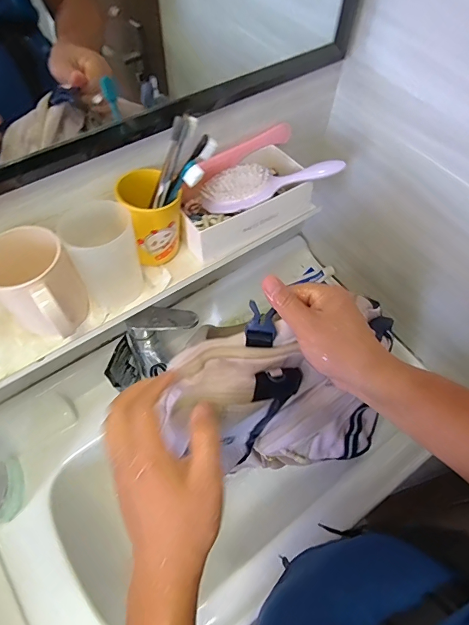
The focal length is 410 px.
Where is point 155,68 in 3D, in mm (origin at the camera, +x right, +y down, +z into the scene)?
(-201, -618, 1036)

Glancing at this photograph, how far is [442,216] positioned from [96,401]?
641 mm

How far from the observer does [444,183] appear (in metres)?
0.542

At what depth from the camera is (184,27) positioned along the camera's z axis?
0.856m

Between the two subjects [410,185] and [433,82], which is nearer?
[433,82]

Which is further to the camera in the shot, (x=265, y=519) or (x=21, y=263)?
(x=265, y=519)

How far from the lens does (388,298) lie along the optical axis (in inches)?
29.76

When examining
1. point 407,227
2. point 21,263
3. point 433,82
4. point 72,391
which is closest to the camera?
point 21,263

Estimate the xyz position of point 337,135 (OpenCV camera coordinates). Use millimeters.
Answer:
(166, -284, 656)

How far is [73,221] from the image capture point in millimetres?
458

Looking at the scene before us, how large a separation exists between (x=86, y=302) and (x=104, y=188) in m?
0.143

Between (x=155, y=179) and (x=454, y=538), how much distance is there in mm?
482

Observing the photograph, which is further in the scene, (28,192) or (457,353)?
(457,353)

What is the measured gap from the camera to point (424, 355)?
75.6 cm

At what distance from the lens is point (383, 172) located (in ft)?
2.021

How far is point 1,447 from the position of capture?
2.197 feet

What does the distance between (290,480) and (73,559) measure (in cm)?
39.5

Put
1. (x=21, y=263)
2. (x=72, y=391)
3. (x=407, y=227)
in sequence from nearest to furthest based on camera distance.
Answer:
(x=21, y=263)
(x=407, y=227)
(x=72, y=391)

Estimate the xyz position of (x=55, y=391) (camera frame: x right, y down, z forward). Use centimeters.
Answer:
(-31.3, 13.7, 71.2)

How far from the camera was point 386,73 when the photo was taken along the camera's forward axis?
21.13 inches

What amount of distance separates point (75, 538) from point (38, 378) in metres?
0.263

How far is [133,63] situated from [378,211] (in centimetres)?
81.2

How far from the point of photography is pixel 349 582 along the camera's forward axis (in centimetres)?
36.5
